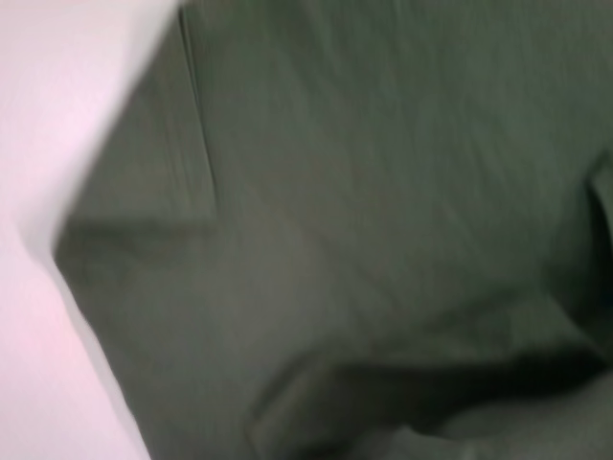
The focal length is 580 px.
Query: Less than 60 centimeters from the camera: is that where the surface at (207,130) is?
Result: Yep
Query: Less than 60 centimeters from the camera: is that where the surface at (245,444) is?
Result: Yep
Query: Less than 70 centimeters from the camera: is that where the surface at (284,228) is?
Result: Yep
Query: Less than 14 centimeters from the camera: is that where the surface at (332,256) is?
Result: Nope
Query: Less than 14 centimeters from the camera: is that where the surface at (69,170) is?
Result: Nope
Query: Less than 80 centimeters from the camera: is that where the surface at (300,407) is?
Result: Yep
